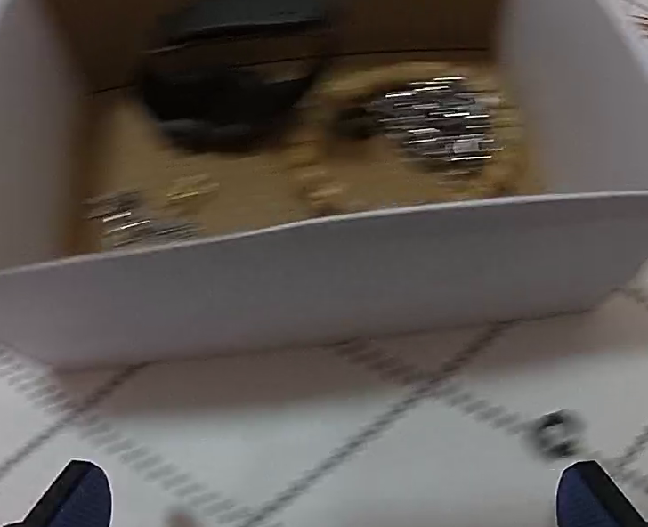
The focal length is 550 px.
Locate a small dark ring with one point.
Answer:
[554, 433]

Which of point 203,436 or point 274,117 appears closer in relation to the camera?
point 203,436

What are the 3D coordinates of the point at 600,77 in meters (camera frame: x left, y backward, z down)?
(-0.076, -0.131, -0.053)

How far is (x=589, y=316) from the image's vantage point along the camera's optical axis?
0.515 feet

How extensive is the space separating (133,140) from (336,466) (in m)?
0.134

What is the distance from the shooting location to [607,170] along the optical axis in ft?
0.450

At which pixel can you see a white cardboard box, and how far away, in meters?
[292, 289], 0.115 meters

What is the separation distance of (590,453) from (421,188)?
3.88 inches

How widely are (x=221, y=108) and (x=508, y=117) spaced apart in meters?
0.099

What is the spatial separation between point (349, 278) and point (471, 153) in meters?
0.087

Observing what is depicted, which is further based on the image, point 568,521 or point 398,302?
point 398,302

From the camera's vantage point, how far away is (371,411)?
14.7 cm

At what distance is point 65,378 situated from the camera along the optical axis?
153 mm

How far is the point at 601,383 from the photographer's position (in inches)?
5.80

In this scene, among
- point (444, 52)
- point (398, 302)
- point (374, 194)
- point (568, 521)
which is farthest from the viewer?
point (444, 52)

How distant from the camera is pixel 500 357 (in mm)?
153

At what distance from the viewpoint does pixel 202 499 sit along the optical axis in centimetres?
13.7

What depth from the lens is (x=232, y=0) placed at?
0.481 ft

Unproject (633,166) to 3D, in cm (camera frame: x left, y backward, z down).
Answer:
(-7.9, -12.4, -2.6)
